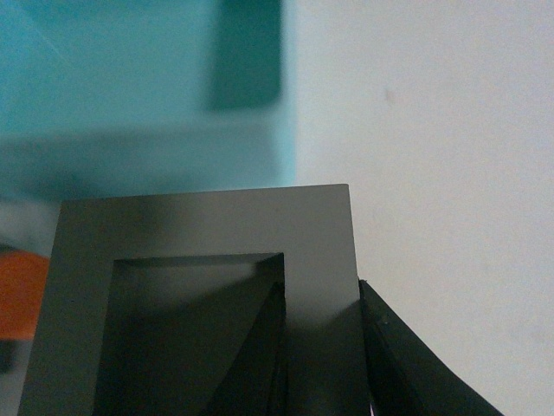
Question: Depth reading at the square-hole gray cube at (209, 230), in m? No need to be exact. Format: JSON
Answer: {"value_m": 0.10}

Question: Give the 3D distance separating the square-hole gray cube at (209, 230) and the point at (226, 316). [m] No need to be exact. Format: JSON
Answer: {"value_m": 0.03}

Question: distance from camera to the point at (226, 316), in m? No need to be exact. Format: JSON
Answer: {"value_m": 0.11}

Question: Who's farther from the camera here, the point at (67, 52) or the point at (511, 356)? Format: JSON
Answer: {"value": "point at (67, 52)"}

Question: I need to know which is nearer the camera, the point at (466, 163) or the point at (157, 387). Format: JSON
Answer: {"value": "point at (157, 387)"}

